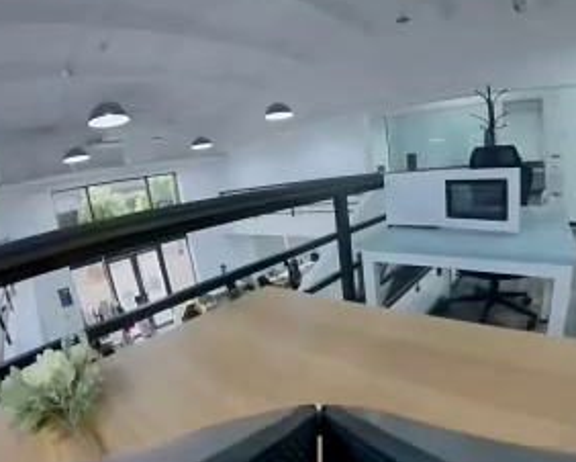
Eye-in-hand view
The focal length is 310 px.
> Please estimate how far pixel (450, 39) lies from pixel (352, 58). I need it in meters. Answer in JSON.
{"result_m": 1.92}
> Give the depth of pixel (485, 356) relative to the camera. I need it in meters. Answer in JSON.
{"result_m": 0.39}
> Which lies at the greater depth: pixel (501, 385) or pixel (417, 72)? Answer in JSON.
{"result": "pixel (417, 72)"}
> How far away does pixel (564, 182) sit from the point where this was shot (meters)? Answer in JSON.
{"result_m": 4.19}
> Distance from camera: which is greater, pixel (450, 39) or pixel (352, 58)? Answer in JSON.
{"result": "pixel (352, 58)"}
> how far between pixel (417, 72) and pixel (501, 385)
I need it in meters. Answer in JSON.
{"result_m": 6.03}
